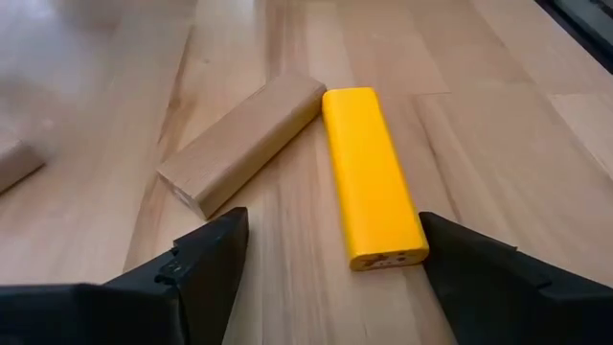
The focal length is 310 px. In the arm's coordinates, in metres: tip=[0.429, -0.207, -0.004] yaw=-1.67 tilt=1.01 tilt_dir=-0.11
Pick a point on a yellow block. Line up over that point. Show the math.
Yellow block: pixel (371, 174)
Going straight down, the gripper lands at: (337, 229)
Offset right in the picture ≈ 0.010 m
Offset up in the picture ≈ 0.011 m
Picture right, in the arm's axes = (cos(yaw), sin(yaw)) = (cos(-1.67), sin(-1.67)) = (-0.099, -0.995)
Picture up, in the arm's axes = (-sin(yaw), cos(yaw)) = (0.995, -0.099)
Move = offset right × picture right + offset up × picture up = 0.010 × (-0.099, -0.995) + 0.011 × (0.995, -0.099) = (0.010, -0.011) m
Goal = tip + move = (0.429, -0.207) + (0.010, -0.011) = (0.439, -0.218) m
Distance to move = √(0.010² + (-0.011)²) = 0.015 m
Lined up before the move (within 0.02 m)? 0.015 < 0.02, so yes
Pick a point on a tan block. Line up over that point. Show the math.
Tan block: pixel (241, 144)
Going straight down, the gripper lands at: (337, 229)
Offset right in the picture ≈ -0.035 m
Offset up in the picture ≈ 0.028 m
Picture right, in the arm's axes = (cos(yaw), sin(yaw)) = (cos(-1.67), sin(-1.67)) = (-0.099, -0.995)
Picture up, in the arm's axes = (-sin(yaw), cos(yaw)) = (0.995, -0.099)
Move = offset right × picture right + offset up × picture up = -0.035 × (-0.099, -0.995) + 0.028 × (0.995, -0.099) = (0.031, 0.032) m
Goal = tip + move = (0.429, -0.207) + (0.031, 0.032) = (0.460, -0.175) m
Distance to move = √(0.031² + 0.032²) = 0.045 m
Lined up before the move (within 0.02 m)? 0.045 ≥ 0.02, so no
